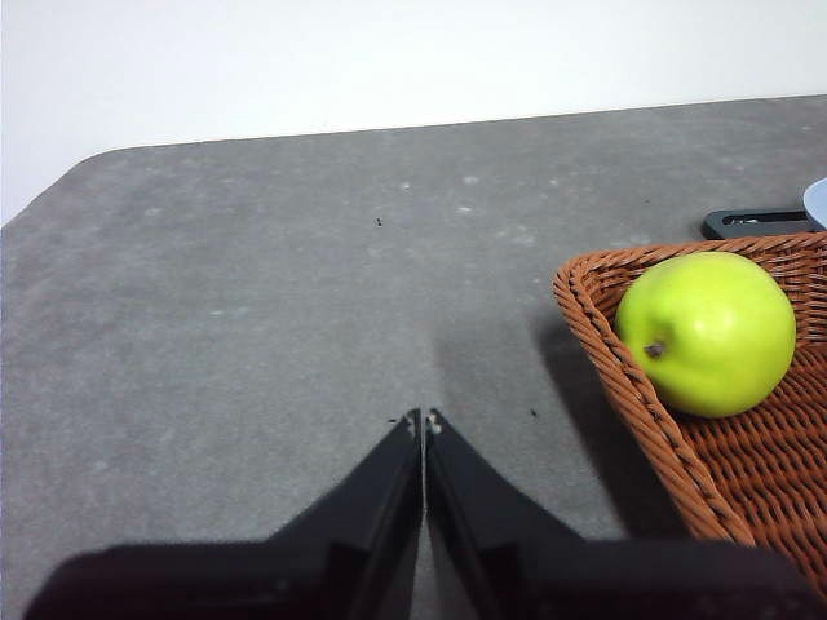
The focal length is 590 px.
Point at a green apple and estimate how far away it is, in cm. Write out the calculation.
Location: (704, 322)
Edges: (665, 260), (759, 400)
Apparent size = √((759 − 665)² + (400 − 260)²) = 169 px
Real size ≈ 7.0 cm
Distance = focal length × real size / apparent size = 590 × 7.0 / 169 = 24.4 cm
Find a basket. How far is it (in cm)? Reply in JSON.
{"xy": [744, 477], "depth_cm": 24.4}
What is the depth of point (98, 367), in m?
0.347
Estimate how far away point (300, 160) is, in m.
0.636
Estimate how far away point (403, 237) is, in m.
0.475
